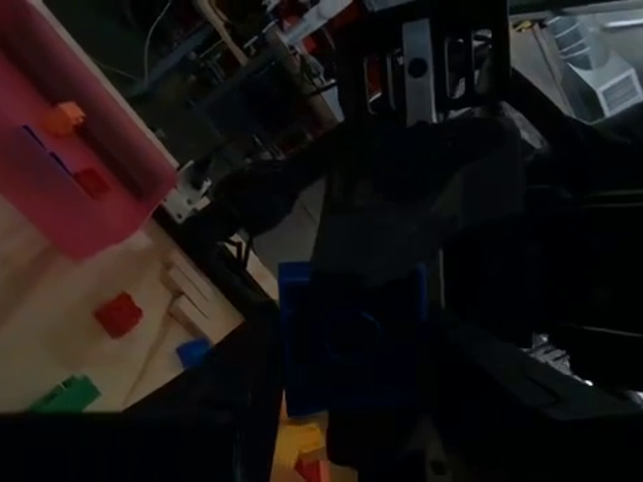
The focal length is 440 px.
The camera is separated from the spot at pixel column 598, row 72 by 113.1 inches.
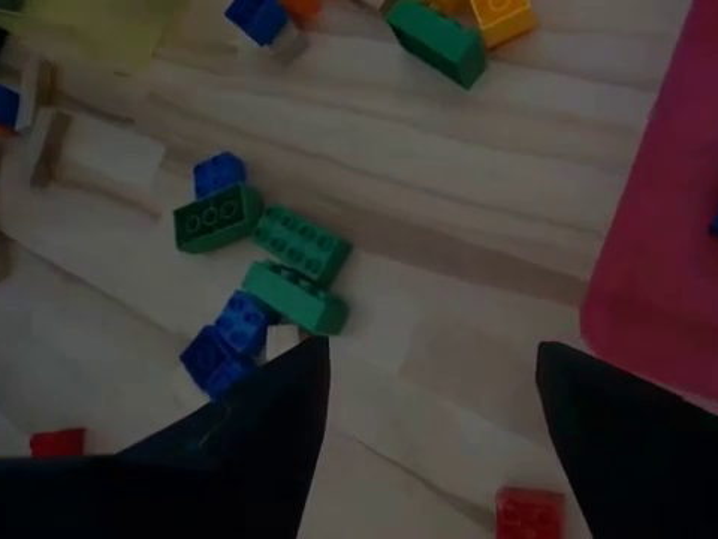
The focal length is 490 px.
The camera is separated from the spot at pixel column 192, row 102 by 16.7 inches.
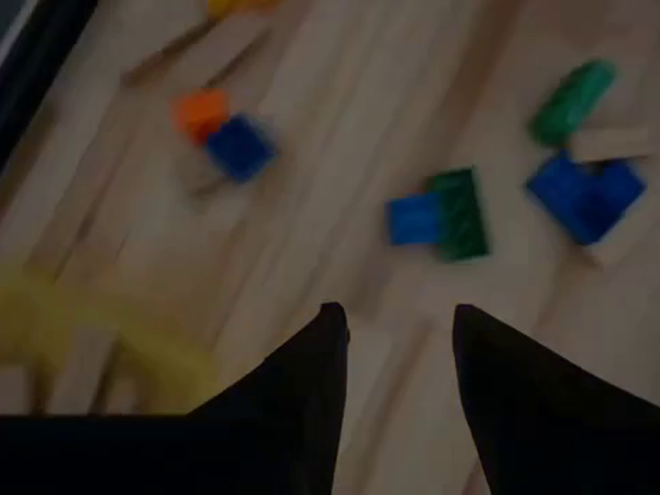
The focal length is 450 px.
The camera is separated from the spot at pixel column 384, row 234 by 12.7 inches.
